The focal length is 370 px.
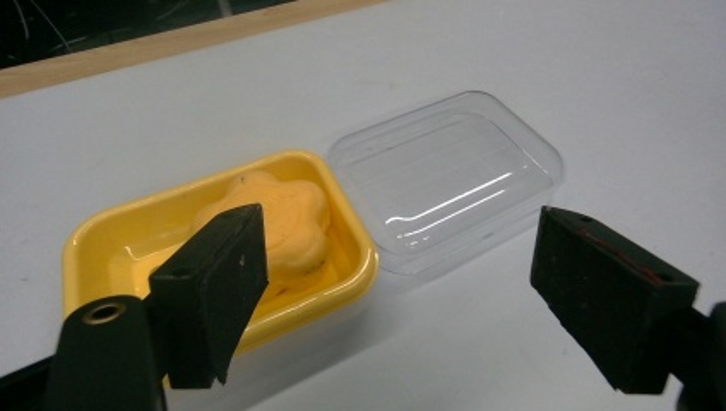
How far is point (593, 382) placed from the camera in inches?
9.62

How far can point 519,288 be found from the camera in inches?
10.97
